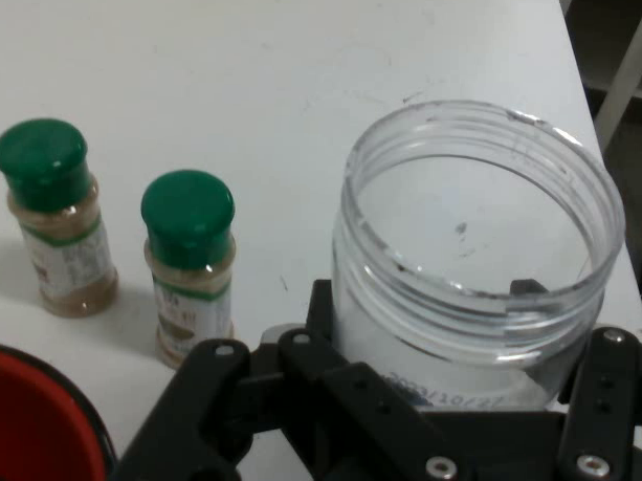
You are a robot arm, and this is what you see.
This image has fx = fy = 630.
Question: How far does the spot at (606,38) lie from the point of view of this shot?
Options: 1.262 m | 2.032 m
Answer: 1.262 m

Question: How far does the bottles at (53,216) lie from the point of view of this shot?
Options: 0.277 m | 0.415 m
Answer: 0.277 m

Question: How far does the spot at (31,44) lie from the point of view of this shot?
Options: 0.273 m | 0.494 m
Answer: 0.494 m

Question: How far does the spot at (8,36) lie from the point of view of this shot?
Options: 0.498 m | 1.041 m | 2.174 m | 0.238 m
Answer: 0.498 m

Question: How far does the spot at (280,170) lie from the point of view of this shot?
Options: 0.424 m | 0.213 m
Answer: 0.424 m

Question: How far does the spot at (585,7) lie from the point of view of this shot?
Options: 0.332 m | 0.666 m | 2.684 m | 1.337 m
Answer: 1.337 m

